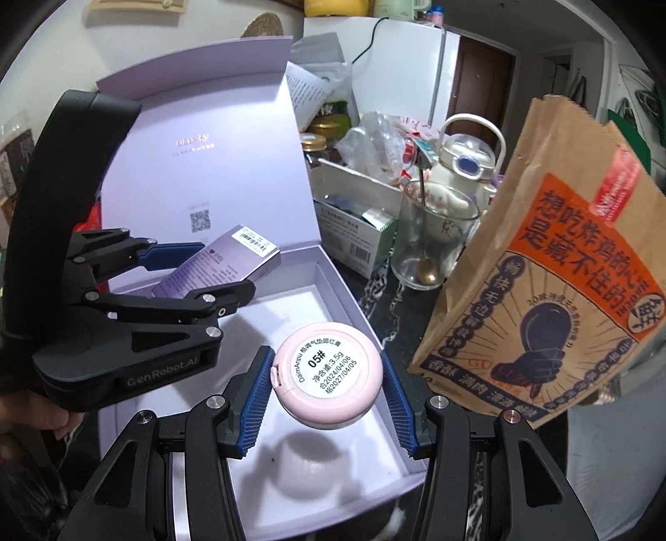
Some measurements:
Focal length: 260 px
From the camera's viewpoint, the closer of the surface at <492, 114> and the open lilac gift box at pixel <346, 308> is the open lilac gift box at pixel <346, 308>.
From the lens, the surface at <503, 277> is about 11.5 cm away.
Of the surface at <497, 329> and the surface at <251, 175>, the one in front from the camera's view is the surface at <497, 329>.
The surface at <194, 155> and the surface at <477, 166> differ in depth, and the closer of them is the surface at <194, 155>.
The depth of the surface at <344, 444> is 17.1 cm.
